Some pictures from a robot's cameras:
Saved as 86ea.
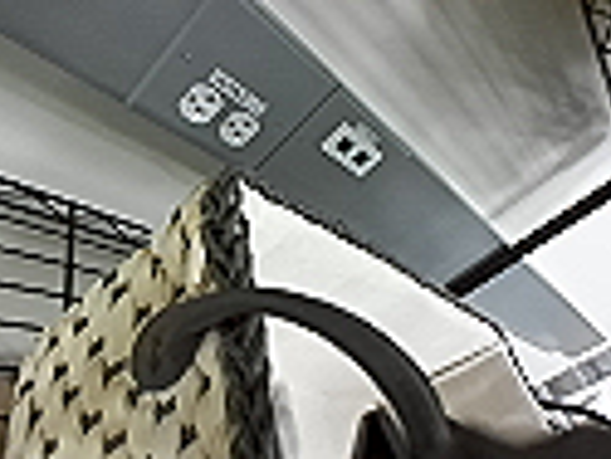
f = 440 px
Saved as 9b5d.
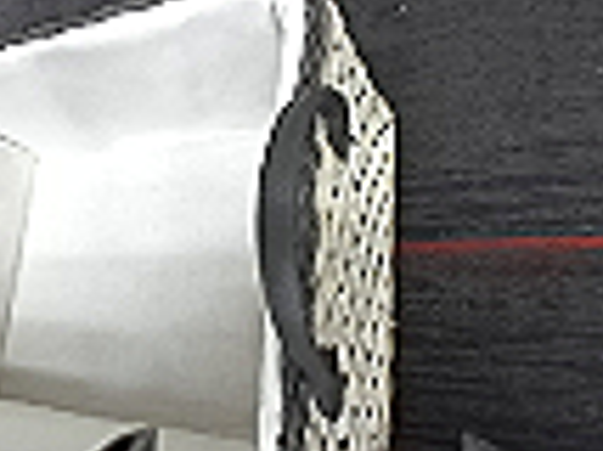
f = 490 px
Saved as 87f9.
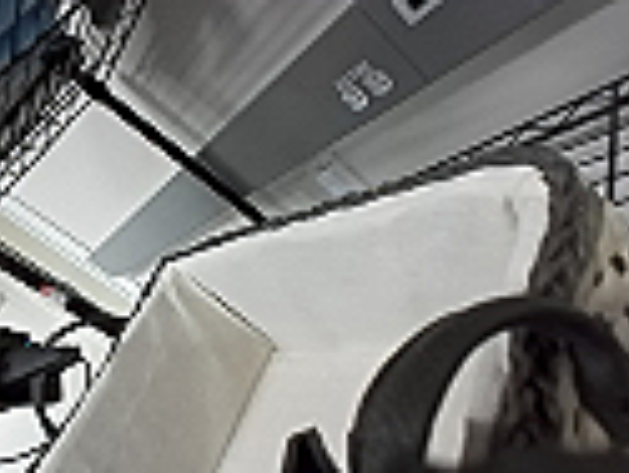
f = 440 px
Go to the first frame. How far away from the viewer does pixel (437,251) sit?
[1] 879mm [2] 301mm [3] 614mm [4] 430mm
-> [3]
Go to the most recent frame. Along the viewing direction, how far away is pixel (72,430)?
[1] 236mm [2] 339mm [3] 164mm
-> [2]
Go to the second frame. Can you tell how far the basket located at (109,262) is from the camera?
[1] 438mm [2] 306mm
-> [1]
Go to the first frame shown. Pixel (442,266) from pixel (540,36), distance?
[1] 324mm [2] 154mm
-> [1]
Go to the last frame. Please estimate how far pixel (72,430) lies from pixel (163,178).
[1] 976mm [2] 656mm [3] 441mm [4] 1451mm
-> [2]
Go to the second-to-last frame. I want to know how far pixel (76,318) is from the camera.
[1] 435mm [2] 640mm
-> [1]
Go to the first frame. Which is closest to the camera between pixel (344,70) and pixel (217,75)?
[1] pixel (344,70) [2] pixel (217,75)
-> [2]
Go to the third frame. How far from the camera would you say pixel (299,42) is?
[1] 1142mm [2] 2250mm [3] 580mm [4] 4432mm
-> [3]
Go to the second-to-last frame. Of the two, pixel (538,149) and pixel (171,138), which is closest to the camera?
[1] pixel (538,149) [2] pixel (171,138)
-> [1]
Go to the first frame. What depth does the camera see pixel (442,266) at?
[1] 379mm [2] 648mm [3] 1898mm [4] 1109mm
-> [2]
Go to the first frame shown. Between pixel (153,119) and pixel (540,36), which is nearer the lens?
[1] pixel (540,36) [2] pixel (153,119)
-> [2]
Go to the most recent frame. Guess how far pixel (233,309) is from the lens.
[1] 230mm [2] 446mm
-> [2]
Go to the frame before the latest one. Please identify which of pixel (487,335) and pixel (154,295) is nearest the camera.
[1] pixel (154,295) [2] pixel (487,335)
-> [2]
